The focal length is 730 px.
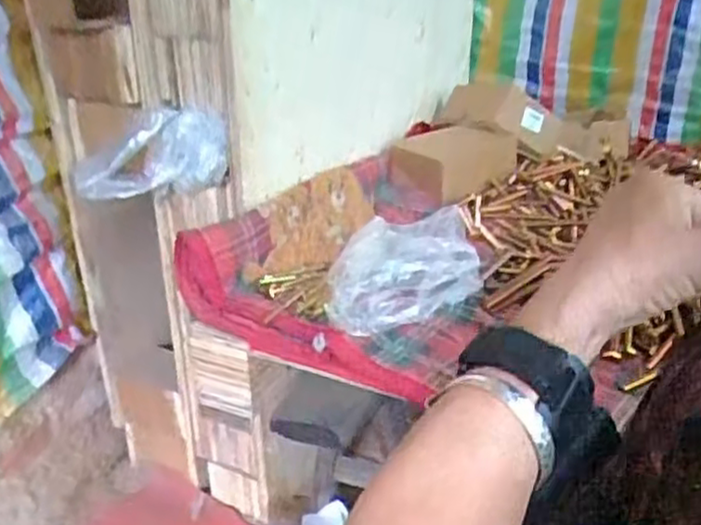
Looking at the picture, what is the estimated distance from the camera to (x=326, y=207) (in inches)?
39.74

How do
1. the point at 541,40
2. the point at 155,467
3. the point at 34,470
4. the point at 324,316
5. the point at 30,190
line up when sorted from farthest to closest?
the point at 541,40 > the point at 155,467 > the point at 34,470 > the point at 30,190 > the point at 324,316

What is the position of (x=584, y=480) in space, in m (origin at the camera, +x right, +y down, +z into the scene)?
(0.121, 0.113, 0.370)

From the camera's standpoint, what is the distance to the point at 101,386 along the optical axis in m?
1.135

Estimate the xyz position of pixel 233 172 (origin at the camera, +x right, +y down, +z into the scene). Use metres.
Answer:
(-0.137, -0.107, 0.864)

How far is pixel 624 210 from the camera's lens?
0.375 meters

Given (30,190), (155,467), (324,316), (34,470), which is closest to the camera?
(324,316)

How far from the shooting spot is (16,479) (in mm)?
1049

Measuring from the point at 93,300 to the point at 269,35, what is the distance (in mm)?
469

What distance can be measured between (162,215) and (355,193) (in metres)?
0.293

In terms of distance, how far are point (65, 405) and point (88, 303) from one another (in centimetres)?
15.7

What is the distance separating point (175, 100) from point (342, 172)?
0.288m

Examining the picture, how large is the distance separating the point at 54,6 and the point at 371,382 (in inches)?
21.34

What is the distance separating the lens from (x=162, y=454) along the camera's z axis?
1.200m

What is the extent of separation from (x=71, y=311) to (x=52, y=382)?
0.104 metres

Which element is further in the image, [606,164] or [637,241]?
[606,164]

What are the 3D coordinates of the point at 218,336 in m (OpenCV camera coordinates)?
(-0.148, 0.083, 0.828)

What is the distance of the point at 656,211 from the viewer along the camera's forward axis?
36.8 cm

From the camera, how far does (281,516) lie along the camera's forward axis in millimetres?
1164

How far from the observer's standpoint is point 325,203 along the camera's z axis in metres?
1.010

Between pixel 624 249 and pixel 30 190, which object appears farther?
pixel 30 190

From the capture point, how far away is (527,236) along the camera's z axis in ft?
3.526

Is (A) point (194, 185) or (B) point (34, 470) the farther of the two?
(B) point (34, 470)
